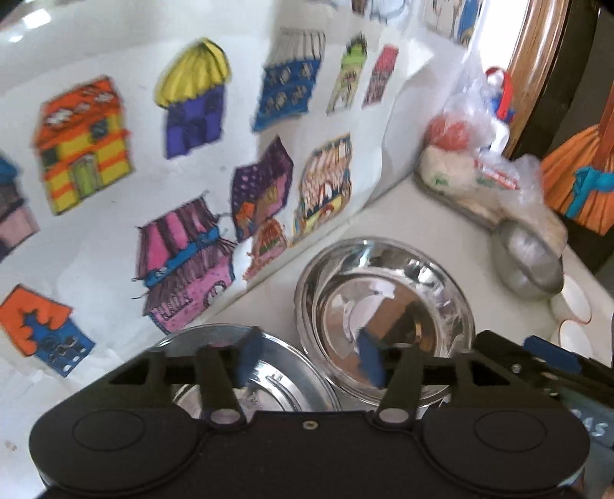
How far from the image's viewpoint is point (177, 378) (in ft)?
0.265

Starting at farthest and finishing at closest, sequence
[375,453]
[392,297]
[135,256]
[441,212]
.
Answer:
[441,212] → [392,297] → [135,256] → [375,453]

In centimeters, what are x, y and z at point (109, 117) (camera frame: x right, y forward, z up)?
(-7.8, 8.0, 5.8)

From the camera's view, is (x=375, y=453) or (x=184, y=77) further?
(x=184, y=77)

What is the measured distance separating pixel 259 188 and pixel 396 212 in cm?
23.7

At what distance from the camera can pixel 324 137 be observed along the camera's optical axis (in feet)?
0.689

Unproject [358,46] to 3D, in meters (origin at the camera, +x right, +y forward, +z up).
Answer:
(0.035, 0.161, 0.158)

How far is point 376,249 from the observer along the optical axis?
0.275 metres

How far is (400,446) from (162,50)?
14.7 centimetres

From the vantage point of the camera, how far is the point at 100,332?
0.140 meters

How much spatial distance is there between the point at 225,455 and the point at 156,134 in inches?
4.80

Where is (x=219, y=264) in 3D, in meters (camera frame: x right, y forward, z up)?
(-0.066, 0.203, 0.001)

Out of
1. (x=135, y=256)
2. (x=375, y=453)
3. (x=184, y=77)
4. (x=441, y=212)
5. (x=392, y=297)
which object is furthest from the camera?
(x=441, y=212)

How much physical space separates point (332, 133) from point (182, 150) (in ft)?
0.437

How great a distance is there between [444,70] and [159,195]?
0.399 metres

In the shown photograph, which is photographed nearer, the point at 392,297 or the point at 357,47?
the point at 357,47

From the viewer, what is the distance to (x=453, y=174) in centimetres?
36.3

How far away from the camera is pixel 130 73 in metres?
0.075

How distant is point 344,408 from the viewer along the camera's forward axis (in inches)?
7.97

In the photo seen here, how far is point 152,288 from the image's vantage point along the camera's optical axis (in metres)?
0.159

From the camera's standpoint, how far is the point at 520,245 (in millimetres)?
317

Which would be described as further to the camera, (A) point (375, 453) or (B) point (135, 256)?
(B) point (135, 256)

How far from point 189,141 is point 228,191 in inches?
1.82
